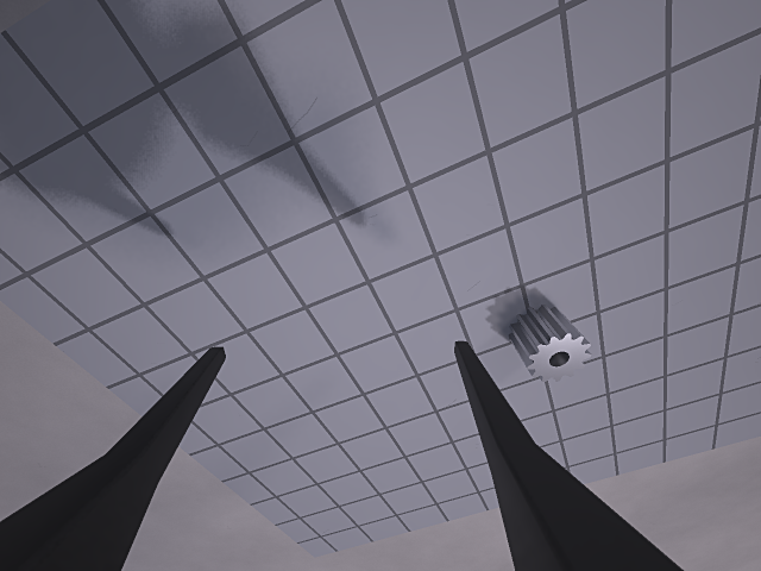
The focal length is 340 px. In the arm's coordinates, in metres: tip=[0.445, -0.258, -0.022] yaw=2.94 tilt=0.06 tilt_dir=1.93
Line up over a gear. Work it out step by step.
Gear: at (547, 339)
Going straight down, the gripper lands at: (345, 277)
Gap right in the image: about 0.090 m
Gap up in the image: about -0.024 m
Image right, in the arm's axes = (cos(yaw), sin(yaw)) = (cos(2.94), sin(2.94)) = (-0.980, 0.200)
Image up, in the arm's axes = (-sin(yaw), cos(yaw)) = (-0.200, -0.980)
Move = gap right * image right + gap up * image up = 0.090 * (-0.980, 0.200) + (-0.024) * (-0.200, -0.980) = (-0.083, 0.042) m
Target = tip + move = (0.445, -0.258) + (-0.083, 0.042) = (0.362, -0.216) m
Length of the move = sqrt((-0.083)^2 + 0.042^2) = 0.093 m
Already lined up (within 0.02 m)? 0.093 >= 0.02, so no
